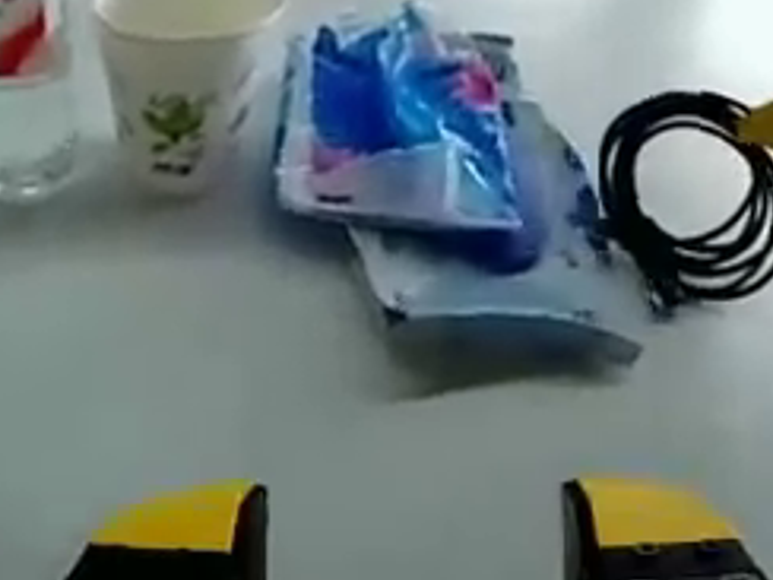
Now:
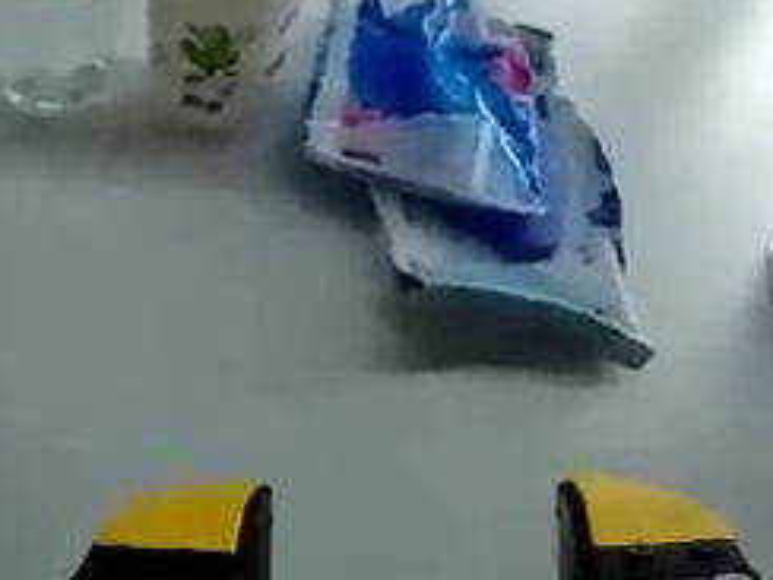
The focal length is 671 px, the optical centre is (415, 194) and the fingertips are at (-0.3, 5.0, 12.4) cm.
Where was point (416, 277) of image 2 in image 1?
[401, 310]
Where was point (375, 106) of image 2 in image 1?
[343, 144]
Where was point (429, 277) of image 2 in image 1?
[413, 308]
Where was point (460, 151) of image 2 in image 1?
[429, 179]
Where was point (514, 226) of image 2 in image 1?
[494, 241]
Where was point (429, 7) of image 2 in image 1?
[383, 35]
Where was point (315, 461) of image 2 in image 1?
[318, 496]
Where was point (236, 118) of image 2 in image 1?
[207, 179]
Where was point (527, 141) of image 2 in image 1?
[496, 152]
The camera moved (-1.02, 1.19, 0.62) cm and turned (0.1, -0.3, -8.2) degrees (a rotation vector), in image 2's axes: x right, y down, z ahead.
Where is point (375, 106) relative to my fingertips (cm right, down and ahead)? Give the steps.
In image 1: (343, 144)
Lens distortion: small
With the camera's turn undone = (343, 144) rotated by (-0.1, 0.3, 8.2) degrees = (354, 136)
Shift in y = 136 - 106 = 30 px
Pixels from centre = 136 - 194 = -58 px
Depth = (focal length * move down - pixels from centre * move ahead) / shift = (671 * 1.19 - (-58) * 0.62) / 30 = (798.49 - (-35.96)) / 30 = 834.45 / 30 = 27.8 cm
Right of the camera = (x - centre x) * depth / focal length = (375 - 415) * 27.8 / 671 = -1.7 cm
Down from the camera = (y - centre y) * depth / focal length = (106 - 194) * 27.8 / 671 = -3.6 cm
Offset = (right, down, depth) - fingertips = (-1.7, -3.6, 27.8) - (-0.3, 5.0, 12.4) = (-1.4, -8.6, 15.4) cm
Is that point where the fingertips would close? no
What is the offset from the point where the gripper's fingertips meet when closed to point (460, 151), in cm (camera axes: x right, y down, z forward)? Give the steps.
In image 1: (429, 179)
Lens distortion: small
With the camera's turn undone = (429, 179) rotated by (-0.1, 0.3, 8.2) degrees = (434, 183)
Shift in y = 183 - 151 = 32 px
Pixels from centre = 183 - 194 = -11 px
Depth = (focal length * move down - pixels from centre * move ahead) / shift = (671 * 1.19 - (-11) * 0.62) / 32 = (798.49 - (-6.82)) / 32 = 805.31 / 32 = 25.2 cm
Right of the camera = (x - centre x) * depth / focal length = (460 - 415) * 25.2 / 671 = 1.7 cm
Down from the camera = (y - centre y) * depth / focal length = (151 - 194) * 25.2 / 671 = -1.6 cm
Offset = (right, down, depth) - fingertips = (1.7, -1.6, 25.2) - (-0.3, 5.0, 12.4) = (2.0, -6.6, 12.8) cm
Is that point where the fingertips would close? no
